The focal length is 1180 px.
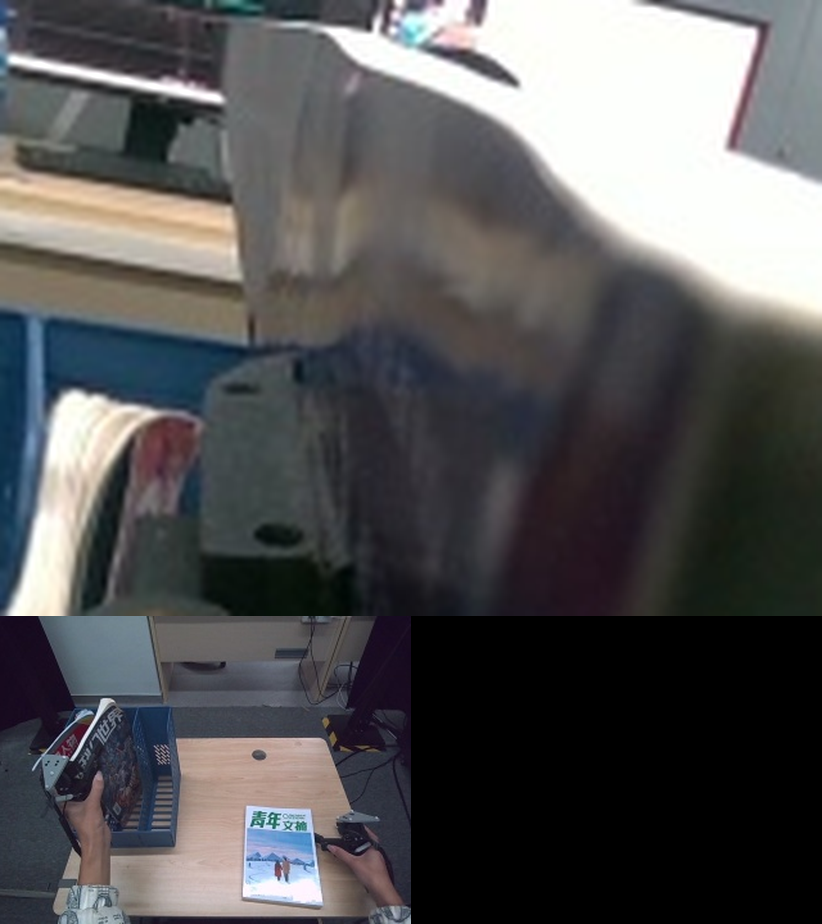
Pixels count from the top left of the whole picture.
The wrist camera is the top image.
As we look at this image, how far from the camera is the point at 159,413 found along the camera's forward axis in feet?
0.760

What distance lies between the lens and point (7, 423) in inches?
9.41

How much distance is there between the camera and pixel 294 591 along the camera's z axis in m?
0.088

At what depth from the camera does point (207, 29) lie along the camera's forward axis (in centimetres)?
179.6

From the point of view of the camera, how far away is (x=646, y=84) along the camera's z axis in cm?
197.6

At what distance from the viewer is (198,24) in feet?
5.870

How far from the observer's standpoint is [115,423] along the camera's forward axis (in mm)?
219

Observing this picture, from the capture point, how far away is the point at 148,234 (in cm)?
140.6

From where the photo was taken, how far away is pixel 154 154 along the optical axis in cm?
187.2
